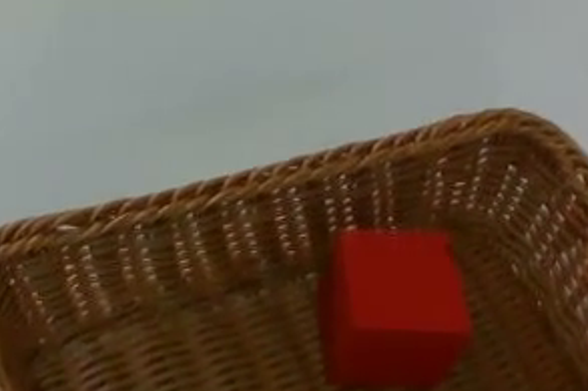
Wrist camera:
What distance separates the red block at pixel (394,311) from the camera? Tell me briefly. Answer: The red block at pixel (394,311) appears at a camera distance of 49.3 centimeters.
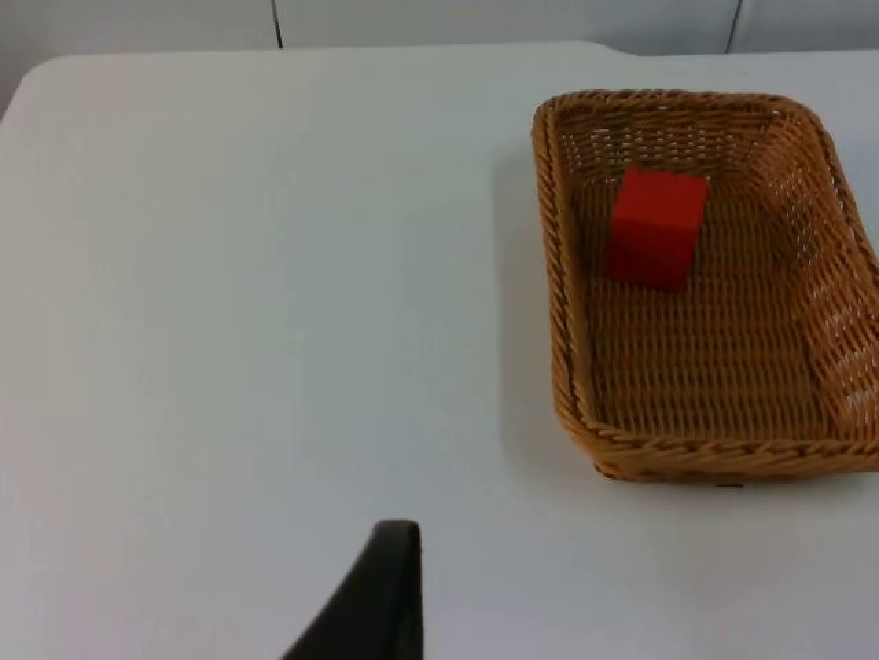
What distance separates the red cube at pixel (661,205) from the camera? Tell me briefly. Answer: The red cube at pixel (661,205) appears at a camera distance of 49.5 centimeters.
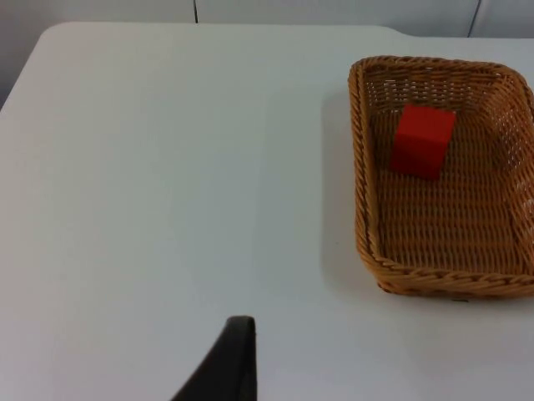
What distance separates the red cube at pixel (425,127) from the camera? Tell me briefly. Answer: The red cube at pixel (425,127) appears at a camera distance of 49.3 centimeters.
